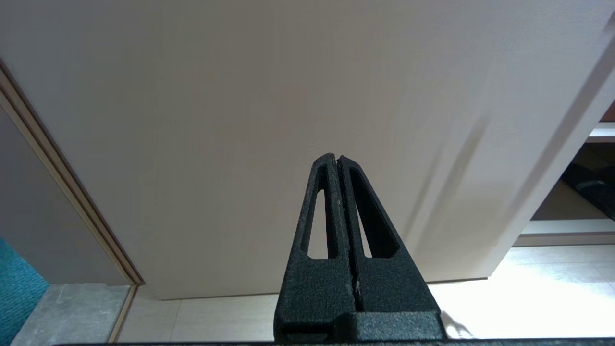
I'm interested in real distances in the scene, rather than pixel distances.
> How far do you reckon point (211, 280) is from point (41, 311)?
Straight-line distance, point (211, 280) to point (41, 311): 476 mm.
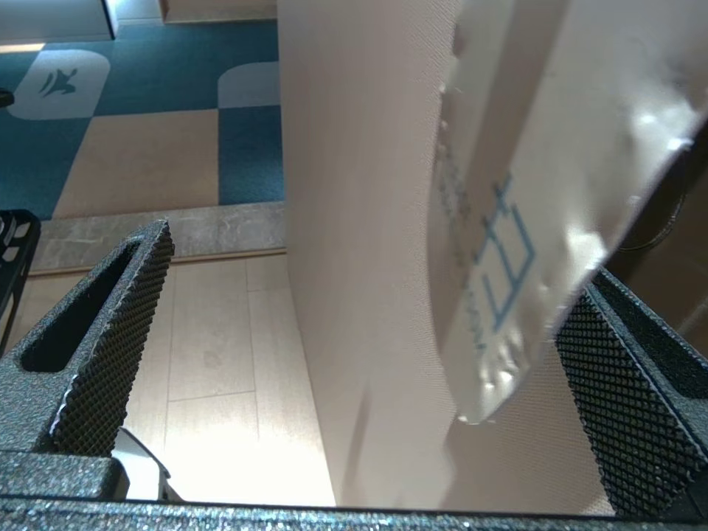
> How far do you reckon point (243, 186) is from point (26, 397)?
Straight-line distance, point (243, 186) to point (26, 397): 1626 mm.
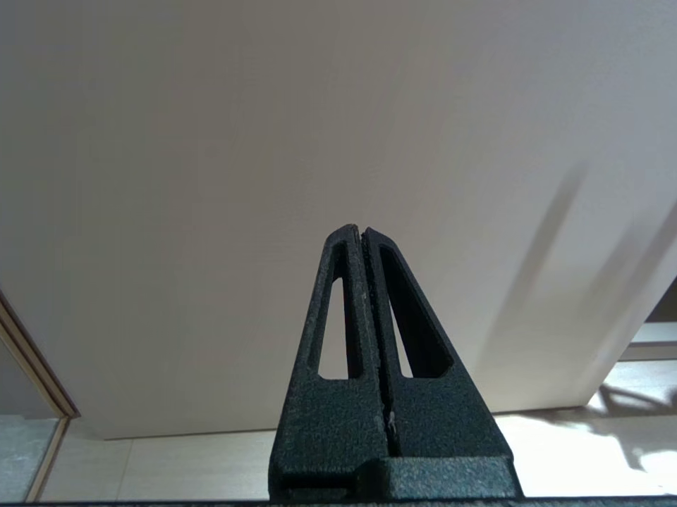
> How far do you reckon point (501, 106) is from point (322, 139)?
Straight-line distance, point (501, 106) to point (322, 139): 188 mm.
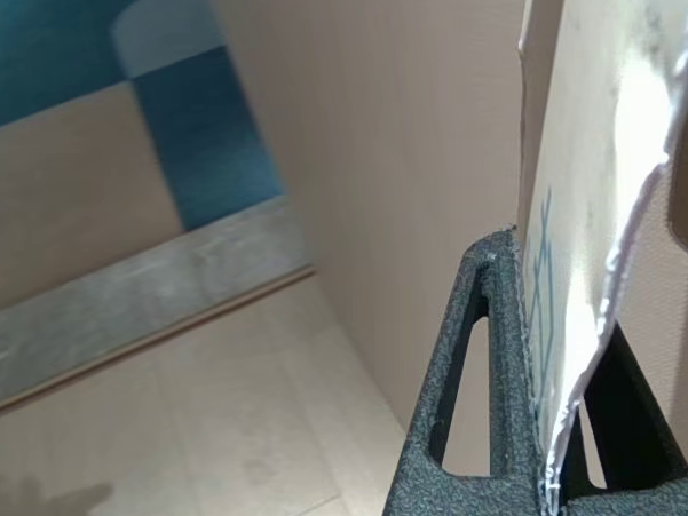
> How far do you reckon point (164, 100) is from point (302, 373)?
Straight-line distance, point (164, 100) to point (302, 373): 1006 mm.
